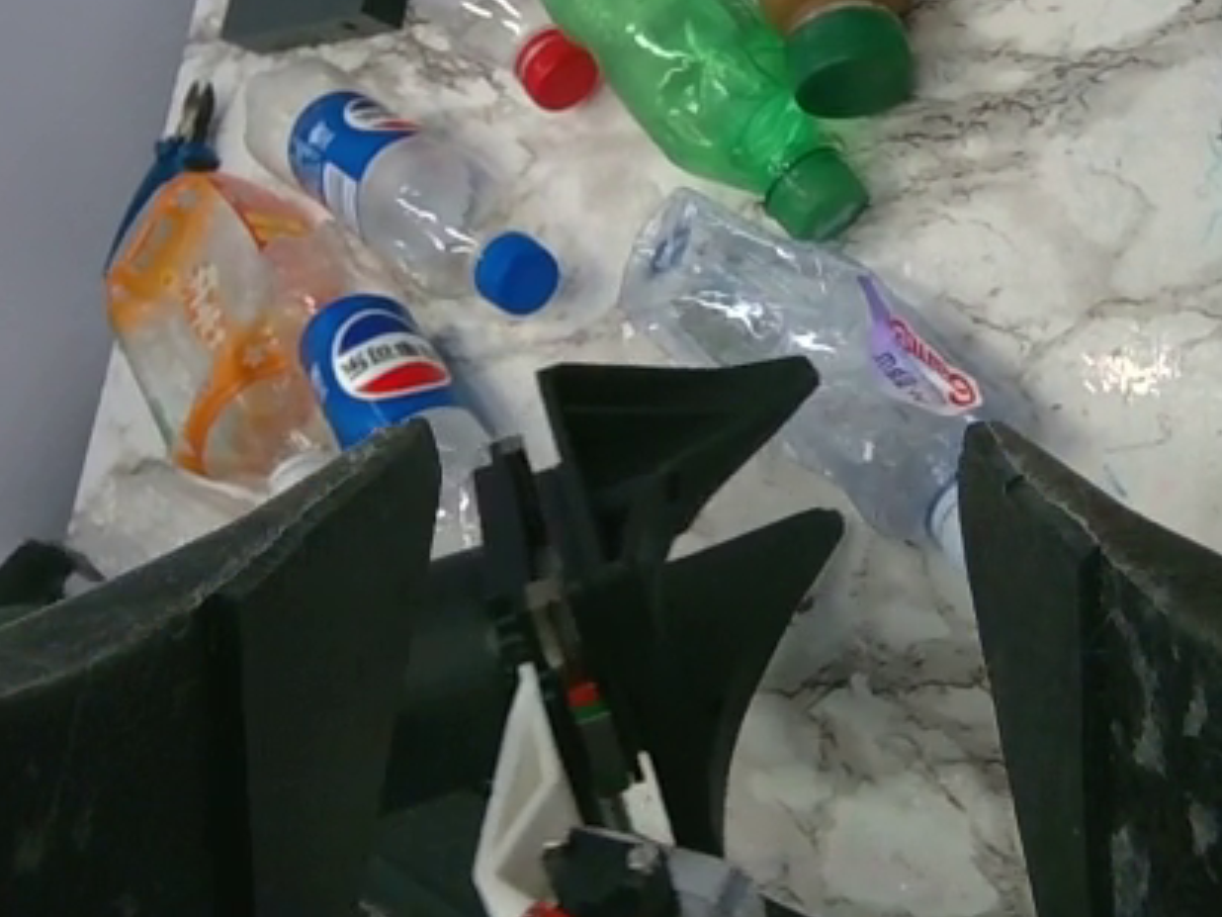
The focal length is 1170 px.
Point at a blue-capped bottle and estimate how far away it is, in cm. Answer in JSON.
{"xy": [395, 182], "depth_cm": 49.3}
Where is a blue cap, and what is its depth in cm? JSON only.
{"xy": [514, 271], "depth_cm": 45.4}
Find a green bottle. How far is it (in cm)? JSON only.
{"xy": [686, 48], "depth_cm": 39.9}
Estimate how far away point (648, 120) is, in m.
0.417
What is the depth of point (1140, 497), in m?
0.320
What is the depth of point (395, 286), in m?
0.568
